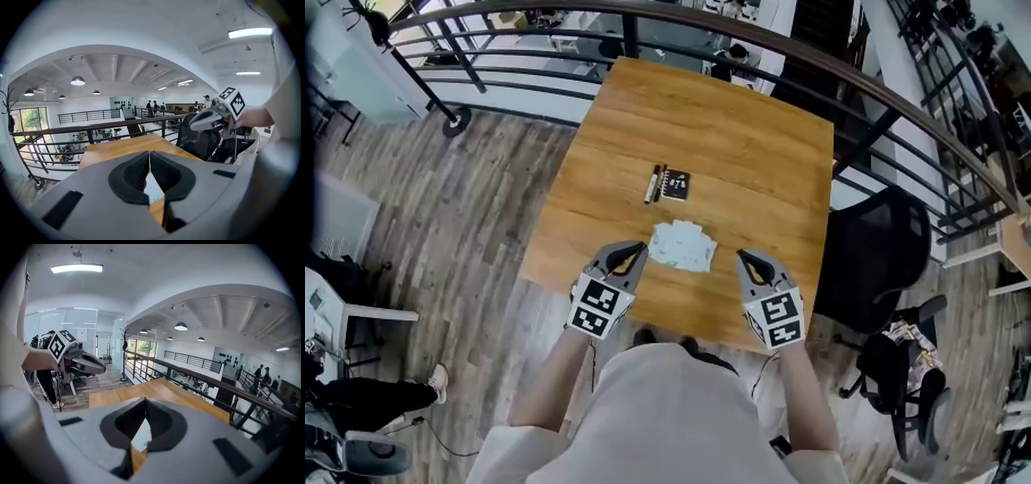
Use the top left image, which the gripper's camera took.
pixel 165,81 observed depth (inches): 217.9
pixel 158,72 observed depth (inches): 173.4
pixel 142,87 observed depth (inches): 253.2
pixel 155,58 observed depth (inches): 45.6
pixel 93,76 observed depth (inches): 145.2
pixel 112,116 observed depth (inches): 225.1
